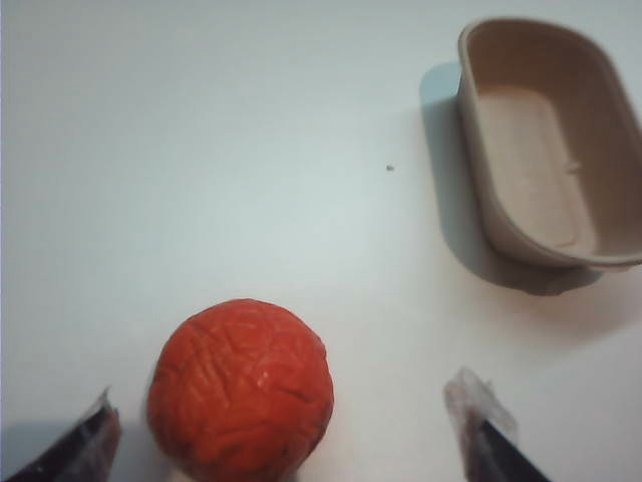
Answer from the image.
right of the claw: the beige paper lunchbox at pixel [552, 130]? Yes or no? Yes.
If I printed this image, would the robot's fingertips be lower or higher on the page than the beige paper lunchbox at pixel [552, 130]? In the image, the robot's fingertips appear lower than the beige paper lunchbox at pixel [552, 130].
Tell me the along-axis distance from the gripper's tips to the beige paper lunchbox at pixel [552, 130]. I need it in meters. Depth-wise, along the approach, the beige paper lunchbox at pixel [552, 130] lies in front of the fingers by 0.271 meters.
